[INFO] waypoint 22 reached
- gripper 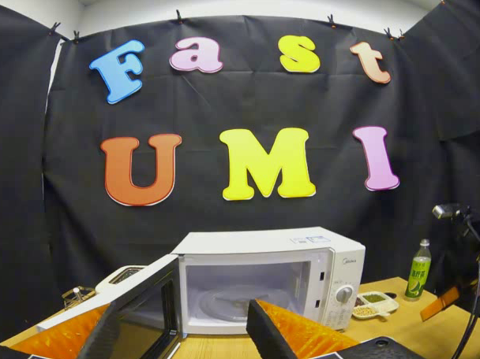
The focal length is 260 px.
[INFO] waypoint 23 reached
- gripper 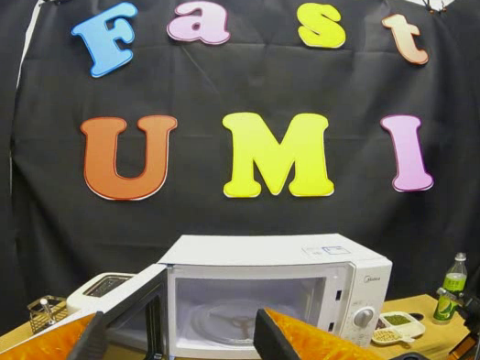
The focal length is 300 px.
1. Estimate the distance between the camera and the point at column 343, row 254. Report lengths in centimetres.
Approximately 48.1 cm.
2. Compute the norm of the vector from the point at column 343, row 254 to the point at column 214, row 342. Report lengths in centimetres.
Approximately 29.2 cm.
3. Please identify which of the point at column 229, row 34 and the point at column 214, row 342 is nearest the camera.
The point at column 214, row 342.
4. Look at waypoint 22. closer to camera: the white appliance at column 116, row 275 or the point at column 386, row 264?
The white appliance at column 116, row 275.
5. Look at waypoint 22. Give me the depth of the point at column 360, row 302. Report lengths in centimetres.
Approximately 57.2 cm.
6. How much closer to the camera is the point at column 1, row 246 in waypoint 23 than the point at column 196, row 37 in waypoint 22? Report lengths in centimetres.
27.8 cm.
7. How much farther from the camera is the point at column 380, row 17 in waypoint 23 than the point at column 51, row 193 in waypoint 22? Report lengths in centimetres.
12.9 cm.
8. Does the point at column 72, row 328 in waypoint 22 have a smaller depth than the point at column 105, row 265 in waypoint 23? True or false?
True.
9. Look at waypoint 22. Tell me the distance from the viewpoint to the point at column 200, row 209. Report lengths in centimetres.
Approximately 84.7 cm.
